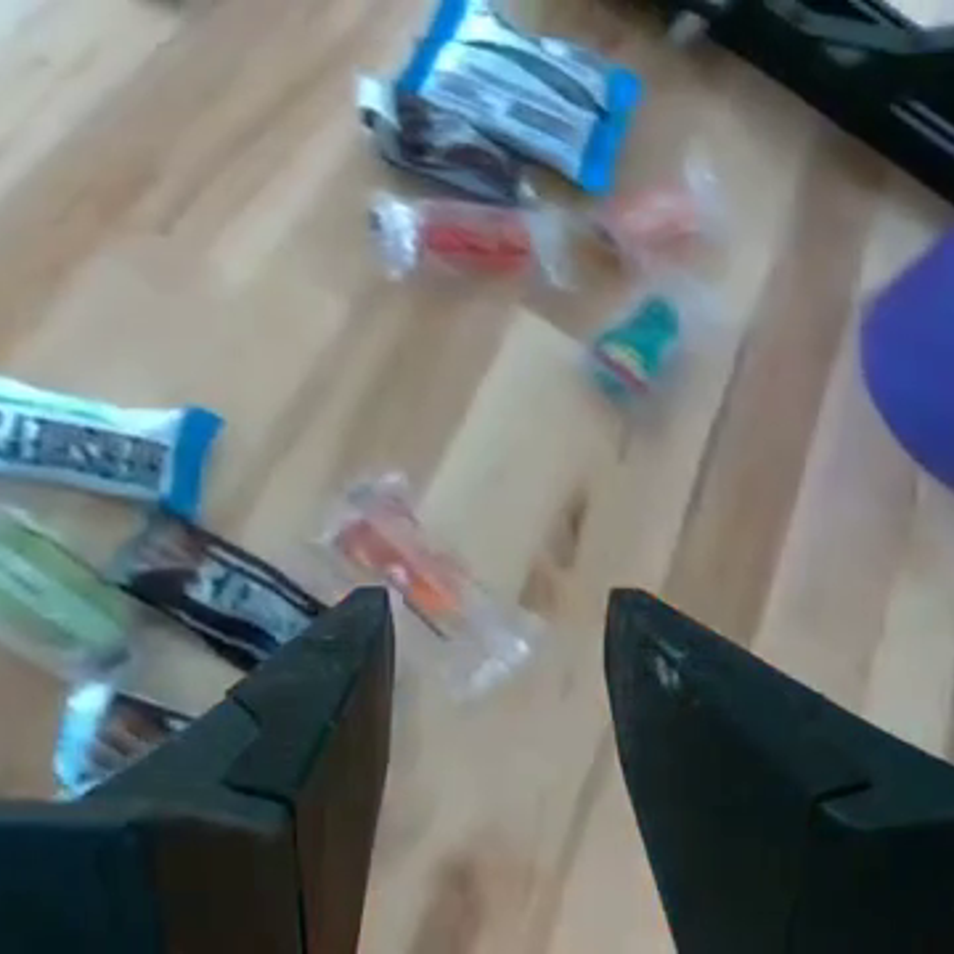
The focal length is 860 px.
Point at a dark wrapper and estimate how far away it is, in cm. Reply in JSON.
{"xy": [213, 589], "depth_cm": 24.3}
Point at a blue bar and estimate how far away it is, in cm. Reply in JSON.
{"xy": [41, 441], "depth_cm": 24.3}
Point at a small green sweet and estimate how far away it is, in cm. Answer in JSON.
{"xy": [645, 340], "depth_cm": 32.9}
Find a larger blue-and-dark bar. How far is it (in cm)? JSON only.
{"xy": [507, 102], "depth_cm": 33.6}
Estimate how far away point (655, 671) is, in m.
0.087
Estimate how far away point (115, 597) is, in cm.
23.9
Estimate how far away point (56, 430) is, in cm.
24.5
